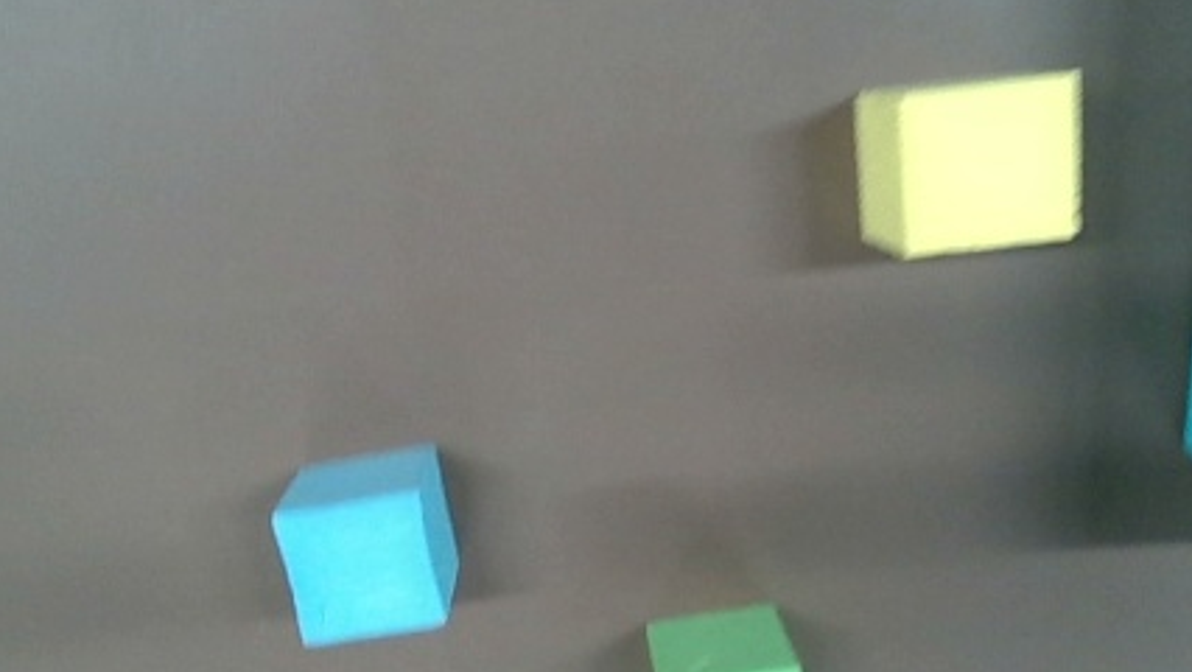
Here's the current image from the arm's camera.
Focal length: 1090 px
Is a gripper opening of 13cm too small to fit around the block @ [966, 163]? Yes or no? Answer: No
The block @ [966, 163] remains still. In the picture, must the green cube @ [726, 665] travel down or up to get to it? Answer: Up
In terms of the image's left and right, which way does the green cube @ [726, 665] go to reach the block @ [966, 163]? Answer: Right
